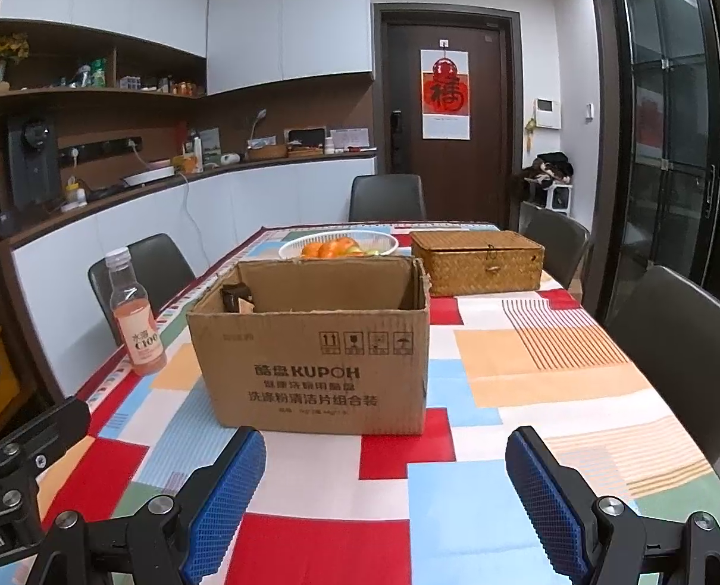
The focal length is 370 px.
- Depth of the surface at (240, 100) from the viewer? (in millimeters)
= 2215
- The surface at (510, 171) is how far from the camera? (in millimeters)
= 2341
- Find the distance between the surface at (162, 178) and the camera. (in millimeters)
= 1490
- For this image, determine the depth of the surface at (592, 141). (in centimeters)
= 169
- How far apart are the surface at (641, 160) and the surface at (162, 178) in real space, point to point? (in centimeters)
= 235
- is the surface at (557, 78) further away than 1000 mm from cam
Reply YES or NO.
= YES
